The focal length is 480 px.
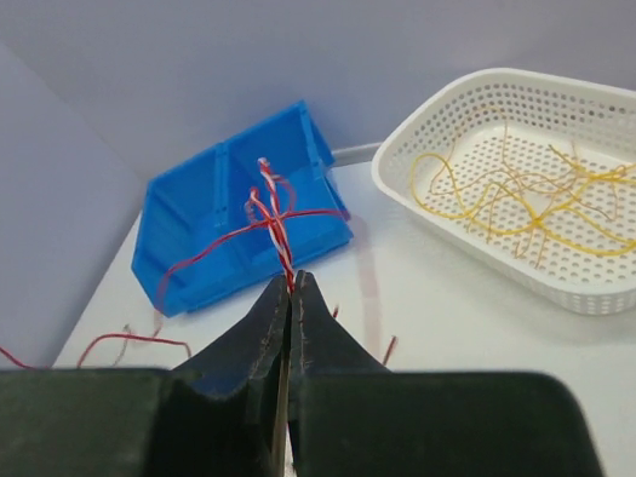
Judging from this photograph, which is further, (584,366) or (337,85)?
(337,85)

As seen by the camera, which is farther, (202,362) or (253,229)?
(253,229)

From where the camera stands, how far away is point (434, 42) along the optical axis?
2.040ft

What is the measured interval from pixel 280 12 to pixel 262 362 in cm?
64.5

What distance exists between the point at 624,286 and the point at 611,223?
14.6 cm

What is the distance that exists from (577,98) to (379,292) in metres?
0.32

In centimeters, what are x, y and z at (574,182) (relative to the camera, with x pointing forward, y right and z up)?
(55.4, 29.8, 6.5)

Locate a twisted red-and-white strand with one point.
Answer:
[275,222]

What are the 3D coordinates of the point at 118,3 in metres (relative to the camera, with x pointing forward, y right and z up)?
(0.679, -0.292, 0.344)

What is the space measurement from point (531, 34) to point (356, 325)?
1.365ft

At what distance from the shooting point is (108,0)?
67.8 cm

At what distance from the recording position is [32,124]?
2.701 feet

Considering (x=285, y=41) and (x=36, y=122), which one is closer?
(x=285, y=41)

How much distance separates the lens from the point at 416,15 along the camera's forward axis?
1.959 feet

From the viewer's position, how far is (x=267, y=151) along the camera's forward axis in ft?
2.58

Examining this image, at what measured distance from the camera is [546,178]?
1.888ft

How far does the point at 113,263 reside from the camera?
2.962 ft

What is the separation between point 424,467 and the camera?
30 millimetres
